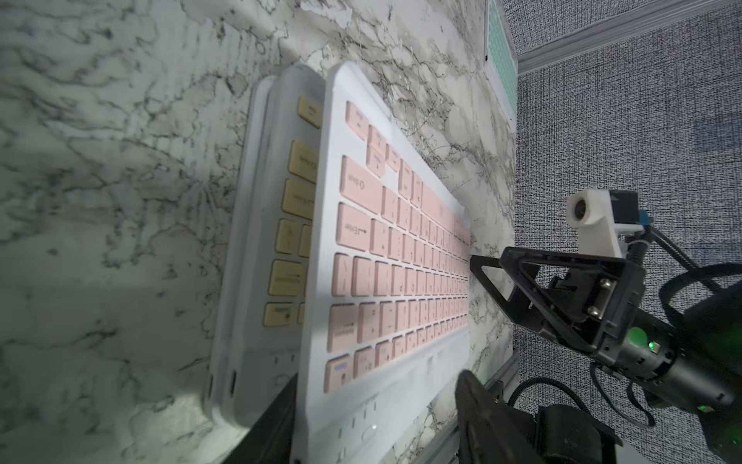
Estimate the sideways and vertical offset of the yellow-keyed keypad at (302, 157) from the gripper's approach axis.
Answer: left 0.035 m, up 0.065 m
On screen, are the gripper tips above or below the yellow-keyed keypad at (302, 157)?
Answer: below
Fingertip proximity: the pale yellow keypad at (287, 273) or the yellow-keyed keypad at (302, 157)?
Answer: pale yellow keypad
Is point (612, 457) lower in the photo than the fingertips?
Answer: yes
